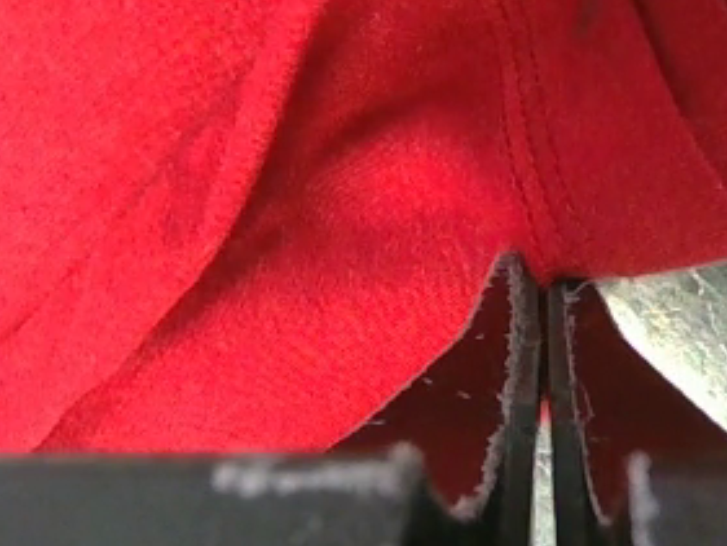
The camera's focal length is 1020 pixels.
Q: How far is pixel x=128, y=335 away from pixel x=45, y=404?
A: 26 mm
B: 12 mm
A: A
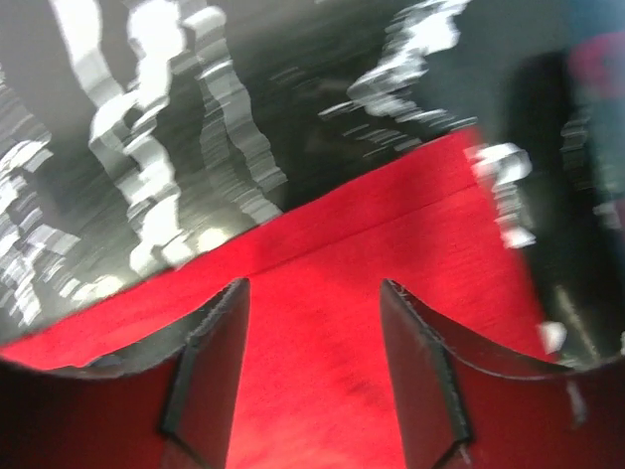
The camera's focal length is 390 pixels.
Q: How far is pixel x=532, y=172 away from pixel x=510, y=186?
A: 9 mm
